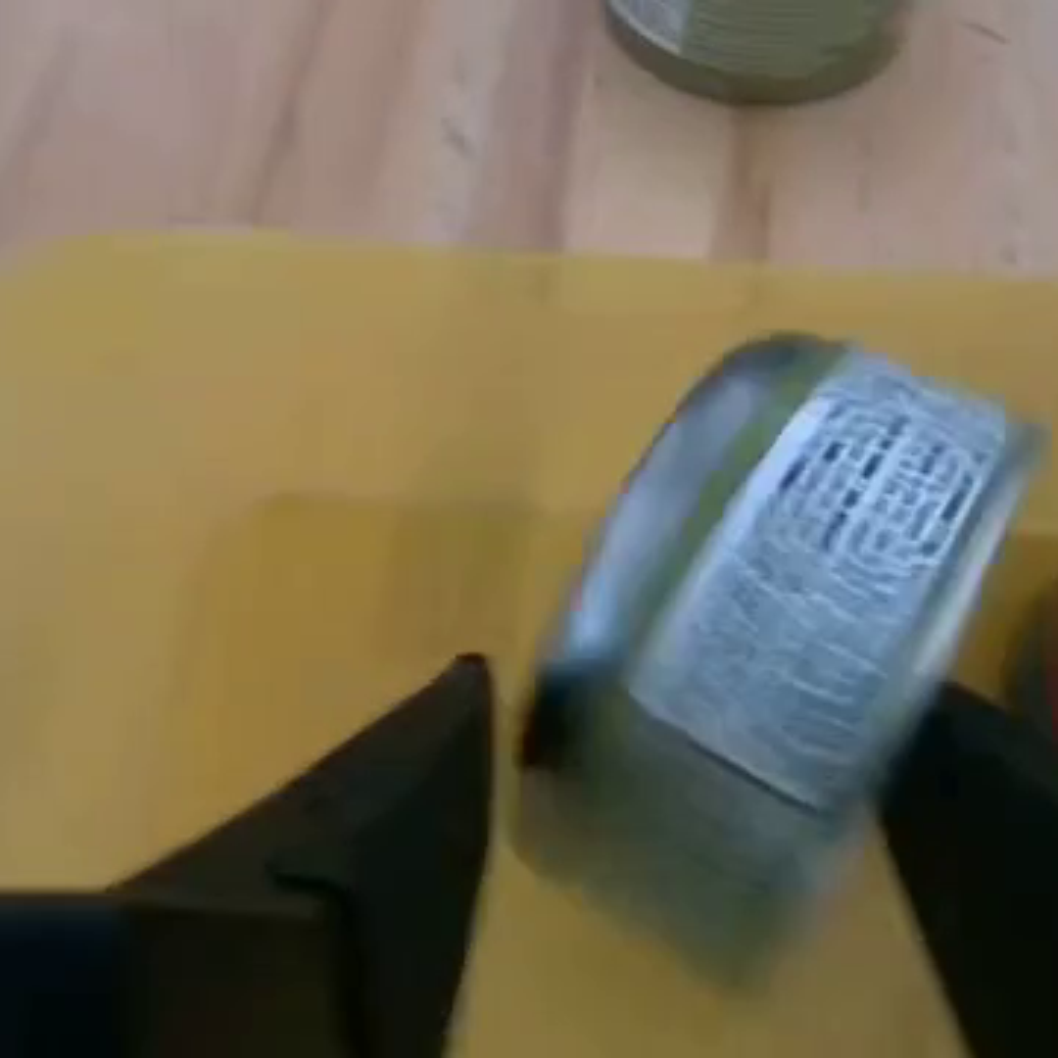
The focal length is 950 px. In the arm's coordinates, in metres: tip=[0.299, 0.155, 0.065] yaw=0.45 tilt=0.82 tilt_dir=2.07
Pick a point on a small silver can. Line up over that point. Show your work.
Small silver can: at (786, 648)
Going straight down, the gripper lands at: (676, 691)
Offset right in the picture ≈ 0.011 m
Offset up in the picture ≈ -0.001 m
Picture right, in the arm's axes = (cos(yaw), sin(yaw)) = (cos(0.45), sin(0.45)) = (0.900, 0.435)
Picture up, in the arm's axes = (-sin(yaw), cos(yaw)) = (-0.435, 0.900)
Move = offset right × picture right + offset up × picture up = 0.011 × (0.900, 0.435) + (-0.001) × (-0.435, 0.900) = (0.010, 0.004) m
Goal = tip + move = (0.299, 0.155) + (0.010, 0.004) = (0.309, 0.159) m
Distance to move = √(0.010² + 0.004²) = 0.011 m
Lined up before moving (within 0.02 m)? 0.011 < 0.02, so yes
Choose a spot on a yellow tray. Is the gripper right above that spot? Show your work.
Yellow tray: at (171, 589)
Going straight down, the gripper lands at: (676, 691)
Offset right in the picture ≈ -0.095 m
Offset up in the picture ≈ 0.039 m
Picture right, in the arm's axes = (cos(yaw), sin(yaw)) = (cos(0.45), sin(0.45)) = (0.900, 0.435)
Picture up, in the arm's axes = (-sin(yaw), cos(yaw)) = (-0.435, 0.900)
Move = offset right × picture right + offset up × picture up = -0.095 × (0.900, 0.435) + 0.039 × (-0.435, 0.900) = (-0.102, -0.006) m
Goal = tip + move = (0.299, 0.155) + (-0.102, -0.006) = (0.197, 0.149) m
Distance to move = √((-0.102)² + (-0.006)²) = 0.102 m
Lined up (within 0.02 m)? 0.102 ≥ 0.02, so no
